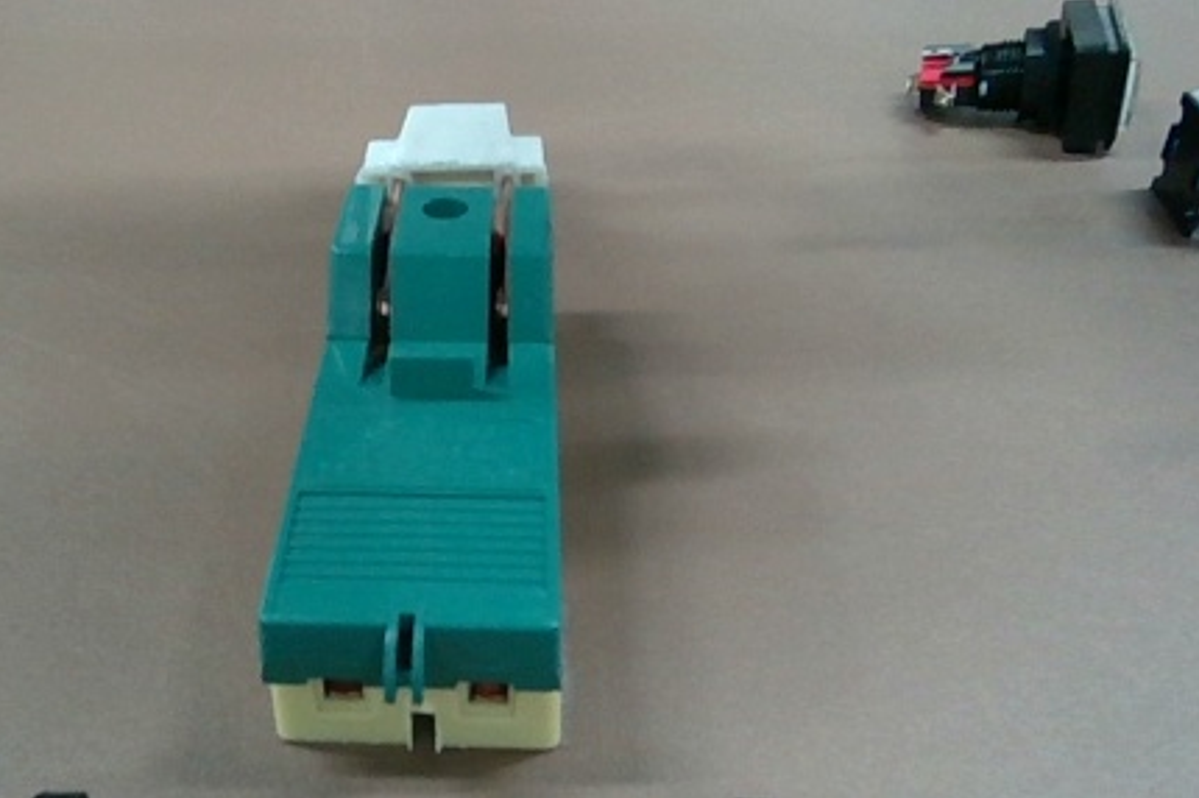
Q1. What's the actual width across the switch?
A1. A grasp on the switch requires a jaw opening of about 4.3 cm.

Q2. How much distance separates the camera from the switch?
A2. From the viewpoint of this photo, the switch is 17.3 cm away.

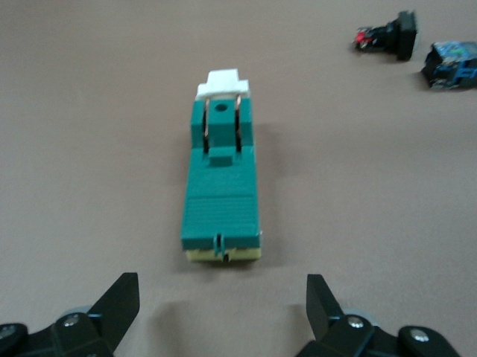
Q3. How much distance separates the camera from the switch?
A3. From the viewpoint of this photo, the switch is 17.6 cm away.

